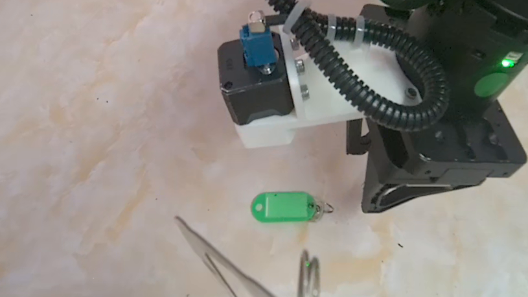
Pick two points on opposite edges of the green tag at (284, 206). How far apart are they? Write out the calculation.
True size ≈ 5.9 cm
Edge pixels: (250, 208), (329, 205)
Size in pixels = sqrt((329 - 250)^2 + (208 - 205)^2) = 79 px
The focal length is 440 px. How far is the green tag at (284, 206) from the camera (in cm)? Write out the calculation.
Distance = focal length * true size / size in pixels = 440 * 5.9 / 79 = 32.9 cm
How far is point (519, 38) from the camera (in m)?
0.175
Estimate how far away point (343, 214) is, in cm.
32.8
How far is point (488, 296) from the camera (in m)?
0.298
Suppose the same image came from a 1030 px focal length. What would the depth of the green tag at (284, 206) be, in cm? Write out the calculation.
Distance = focal length * true size / size in pixels = 1030 * 5.9 / 79 = 76.9 cm
